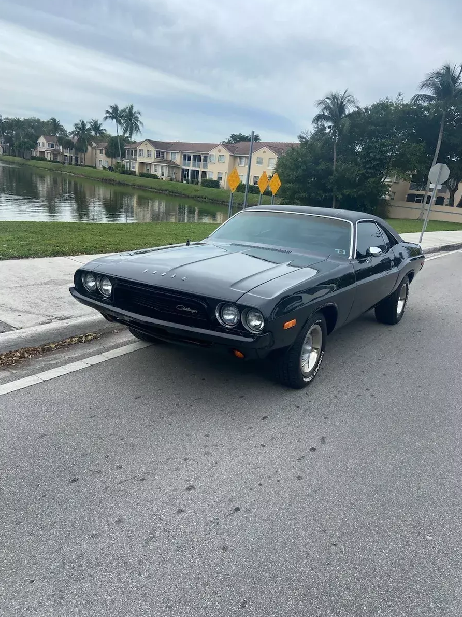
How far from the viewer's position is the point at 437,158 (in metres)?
45.9

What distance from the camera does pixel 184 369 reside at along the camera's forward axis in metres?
4.20

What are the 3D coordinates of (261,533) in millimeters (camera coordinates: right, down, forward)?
(160, 1169, 2349)

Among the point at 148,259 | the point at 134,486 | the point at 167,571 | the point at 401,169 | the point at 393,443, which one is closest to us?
the point at 167,571

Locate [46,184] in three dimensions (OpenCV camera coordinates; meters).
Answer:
(-18.87, -12.67, 46.22)

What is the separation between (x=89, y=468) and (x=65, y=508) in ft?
1.15

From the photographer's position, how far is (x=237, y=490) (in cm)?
265

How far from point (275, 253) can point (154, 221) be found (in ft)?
65.2

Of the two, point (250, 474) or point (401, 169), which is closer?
point (250, 474)

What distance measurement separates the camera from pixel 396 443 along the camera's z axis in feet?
11.0

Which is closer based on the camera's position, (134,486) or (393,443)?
(134,486)

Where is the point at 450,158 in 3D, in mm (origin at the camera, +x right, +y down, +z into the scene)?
(22492, -15344, 46080)

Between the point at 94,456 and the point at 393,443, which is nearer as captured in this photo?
the point at 94,456

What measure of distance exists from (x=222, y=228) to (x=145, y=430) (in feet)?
9.55

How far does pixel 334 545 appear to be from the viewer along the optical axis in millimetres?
2315

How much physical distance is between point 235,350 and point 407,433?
59.4 inches

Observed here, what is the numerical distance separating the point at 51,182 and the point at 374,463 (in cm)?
5581

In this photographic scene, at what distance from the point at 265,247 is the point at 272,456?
233 centimetres

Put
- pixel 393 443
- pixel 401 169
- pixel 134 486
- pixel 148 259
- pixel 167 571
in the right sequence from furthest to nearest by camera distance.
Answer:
1. pixel 401 169
2. pixel 148 259
3. pixel 393 443
4. pixel 134 486
5. pixel 167 571

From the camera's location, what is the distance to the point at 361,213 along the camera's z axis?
5653 mm

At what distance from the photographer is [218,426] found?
3314 mm

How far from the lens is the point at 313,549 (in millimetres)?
2273

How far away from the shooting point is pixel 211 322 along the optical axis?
3.31m
